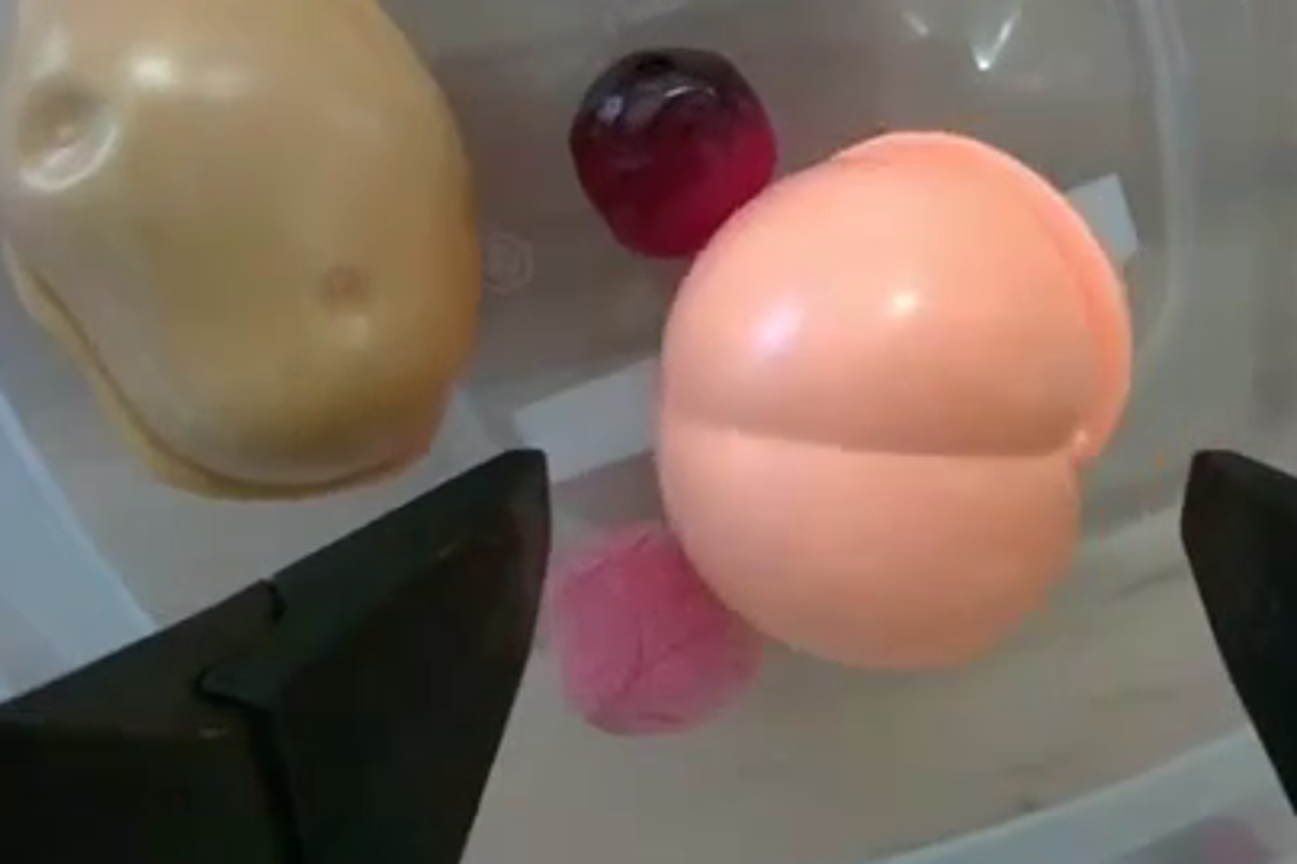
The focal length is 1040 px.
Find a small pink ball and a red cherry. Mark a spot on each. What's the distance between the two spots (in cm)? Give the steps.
Small pink ball: pixel (656, 653), depth ≈ 12.8 cm
Red cherry: pixel (672, 136), depth ≈ 11.4 cm
Offset across the image ≈ 6.1 cm
Depth offset = 12.8 − 11.4 = 1.4 cm
Total distance = √(offset across the image² + depth offset²) = √(6.1² + 1.4²) = 6.3 cm
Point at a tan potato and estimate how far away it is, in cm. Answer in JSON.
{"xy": [229, 168], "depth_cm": 9.2}
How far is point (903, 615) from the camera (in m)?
0.096
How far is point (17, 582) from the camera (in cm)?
14.7
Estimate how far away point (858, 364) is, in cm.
9.2
